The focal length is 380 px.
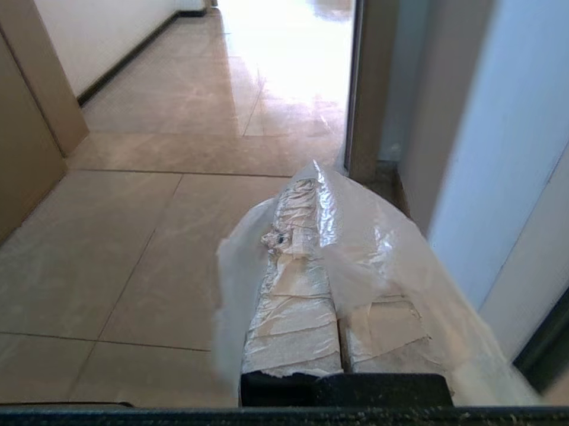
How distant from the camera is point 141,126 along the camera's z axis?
1.53 m

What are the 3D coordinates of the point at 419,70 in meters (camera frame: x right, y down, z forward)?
(0.337, -0.355, 0.949)

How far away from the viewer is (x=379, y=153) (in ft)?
3.79

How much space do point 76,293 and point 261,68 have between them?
143.9cm

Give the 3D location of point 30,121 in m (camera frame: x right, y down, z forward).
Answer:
(-0.757, -0.273, 1.142)

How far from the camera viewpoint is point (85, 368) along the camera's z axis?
2.560ft

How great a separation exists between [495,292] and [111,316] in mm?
779

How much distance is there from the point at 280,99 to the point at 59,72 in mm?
835

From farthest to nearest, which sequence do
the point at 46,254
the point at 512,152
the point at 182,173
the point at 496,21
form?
the point at 182,173 > the point at 46,254 > the point at 496,21 > the point at 512,152

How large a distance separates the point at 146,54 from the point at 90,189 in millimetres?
1268

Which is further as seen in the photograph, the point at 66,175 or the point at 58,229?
the point at 66,175

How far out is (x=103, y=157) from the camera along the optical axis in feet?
4.50

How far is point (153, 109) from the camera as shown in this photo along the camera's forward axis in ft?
5.40

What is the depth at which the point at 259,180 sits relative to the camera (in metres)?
1.24

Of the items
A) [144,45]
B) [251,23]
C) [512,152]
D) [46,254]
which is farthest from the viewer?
[251,23]

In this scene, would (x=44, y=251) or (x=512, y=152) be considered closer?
(x=512, y=152)

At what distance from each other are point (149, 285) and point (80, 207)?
0.41 meters

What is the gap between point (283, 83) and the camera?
1802 millimetres

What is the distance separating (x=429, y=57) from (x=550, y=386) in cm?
69.6

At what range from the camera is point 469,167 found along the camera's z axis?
0.62m

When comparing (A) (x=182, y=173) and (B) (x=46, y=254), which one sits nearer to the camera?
(B) (x=46, y=254)

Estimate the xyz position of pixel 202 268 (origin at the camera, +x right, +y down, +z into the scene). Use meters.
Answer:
(-0.208, 0.141, 0.972)

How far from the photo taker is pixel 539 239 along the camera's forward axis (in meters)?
0.46
